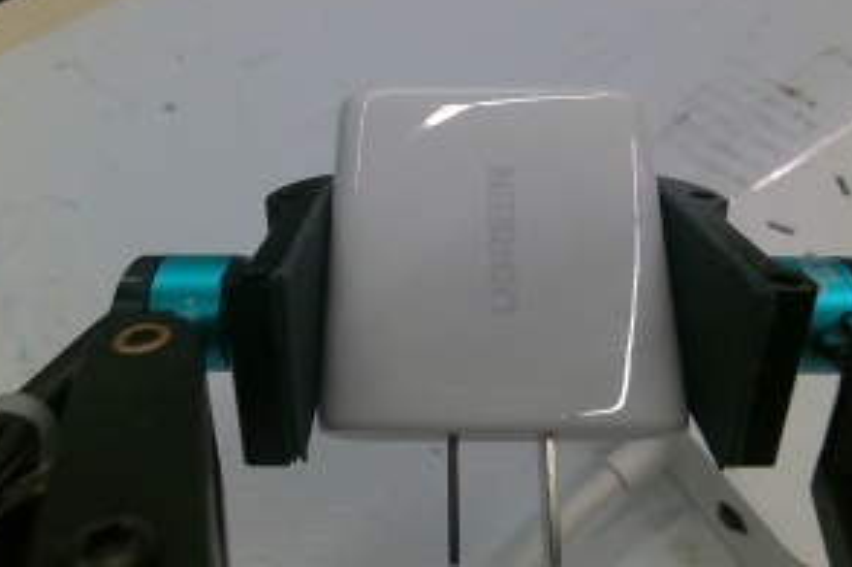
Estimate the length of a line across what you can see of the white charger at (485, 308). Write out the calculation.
True size ≈ 4.7 cm
Endpoints: (330, 308), (670, 308)
Size in pixels = 670 - 330 = 340 px
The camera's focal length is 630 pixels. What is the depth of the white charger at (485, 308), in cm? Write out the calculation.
Depth = focal length · true size / size in pixels = 630 · 4.7 / 340 = 8.7 cm
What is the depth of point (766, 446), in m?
0.072
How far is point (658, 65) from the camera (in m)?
0.275
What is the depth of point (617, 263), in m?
0.086
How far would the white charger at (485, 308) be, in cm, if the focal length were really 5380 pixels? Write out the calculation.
Depth = focal length · true size / size in pixels = 5380 · 4.7 / 340 = 74.4 cm
